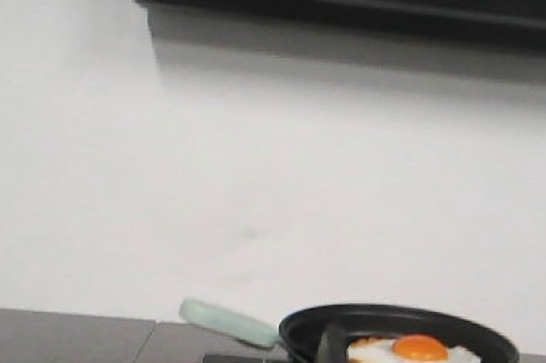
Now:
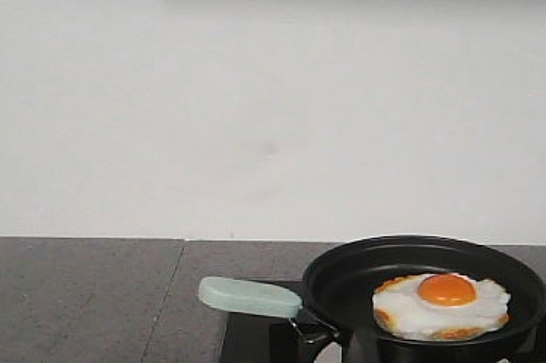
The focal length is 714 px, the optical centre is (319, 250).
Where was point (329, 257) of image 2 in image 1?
[305, 314]
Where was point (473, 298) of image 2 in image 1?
[445, 357]
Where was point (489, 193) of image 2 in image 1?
[458, 293]
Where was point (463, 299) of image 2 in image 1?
[435, 356]
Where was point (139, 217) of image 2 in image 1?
[113, 294]
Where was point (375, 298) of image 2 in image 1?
[350, 349]
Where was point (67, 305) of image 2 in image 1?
out of view
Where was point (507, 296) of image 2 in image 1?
[478, 359]
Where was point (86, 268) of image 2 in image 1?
[54, 336]
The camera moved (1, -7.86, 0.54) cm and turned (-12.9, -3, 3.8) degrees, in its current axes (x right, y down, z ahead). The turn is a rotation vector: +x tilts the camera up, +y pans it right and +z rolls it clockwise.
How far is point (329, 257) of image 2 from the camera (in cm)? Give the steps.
In image 1: (305, 314)
Lens distortion: small
With the camera's turn undone = (305, 314) rotated by (12.9, 3, -3.8) degrees = (341, 152)
Shift in y = 152 - 257 = -105 px
Pixels from centre = 152 - 250 = -98 px
Depth = (focal length * move down - pixels from centre * move ahead) / shift = (714 * (-7.86) - (-98) * 0.54) / (-105) = (-5612.04 - (-52.92)) / (-105) = -5559.12 / (-105) = 52.9 cm
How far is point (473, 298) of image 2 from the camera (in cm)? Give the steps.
In image 1: (445, 357)
Lens distortion: small
With the camera's turn undone = (445, 357) rotated by (12.9, 3, -3.8) degrees = (485, 186)
Shift in y = 186 - 298 = -112 px
Pixels from centre = 186 - 250 = -64 px
Depth = (focal length * move down - pixels from centre * move ahead) / shift = (714 * (-7.86) - (-64) * 0.54) / (-112) = (-5612.04 - (-34.56)) / (-112) = -5577.48 / (-112) = 49.8 cm
